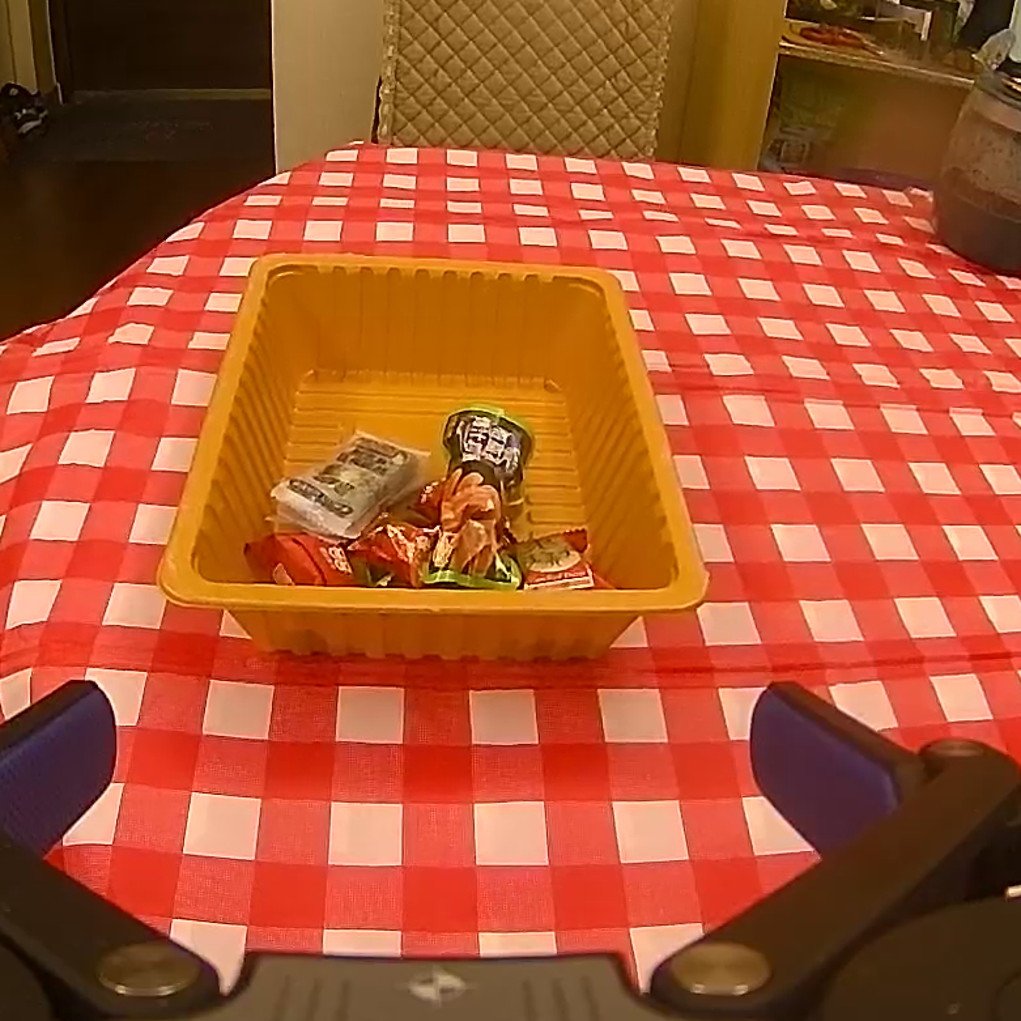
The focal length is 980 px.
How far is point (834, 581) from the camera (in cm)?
47.0
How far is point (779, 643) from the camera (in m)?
0.435
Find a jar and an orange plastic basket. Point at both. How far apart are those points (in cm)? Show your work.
Jar: pixel (1008, 166), depth ≈ 72.3 cm
Orange plastic basket: pixel (340, 343), depth ≈ 58.3 cm
Offset in the image plane ≈ 59.1 cm
Depth offset = 72.3 - 58.3 = 14.0 cm
Total distance = √(offset in the image plane² + depth offset²) = √(59.1² + 14.0²) = 60.7 cm
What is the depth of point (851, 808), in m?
0.103
